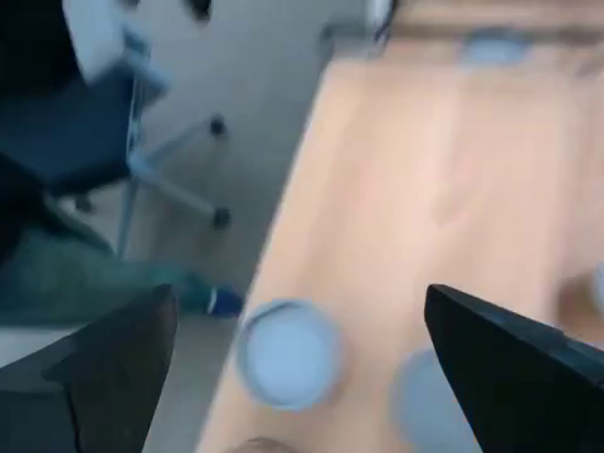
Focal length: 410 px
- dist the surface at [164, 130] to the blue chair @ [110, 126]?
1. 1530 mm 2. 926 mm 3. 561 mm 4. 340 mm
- 3
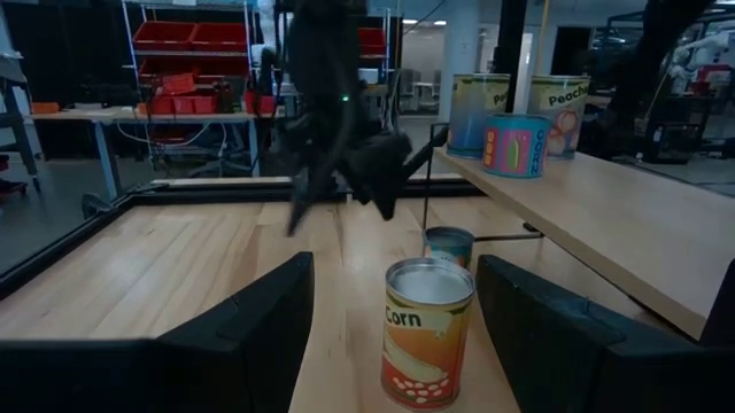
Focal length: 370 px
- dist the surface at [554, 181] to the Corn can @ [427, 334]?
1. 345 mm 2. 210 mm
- 2
